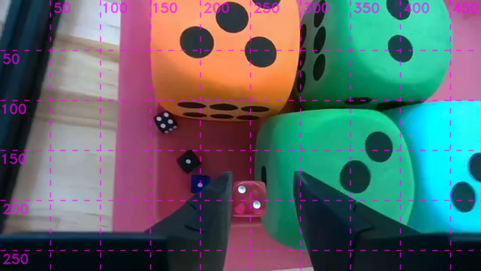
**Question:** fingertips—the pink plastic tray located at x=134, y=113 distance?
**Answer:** 13.0 centimetres

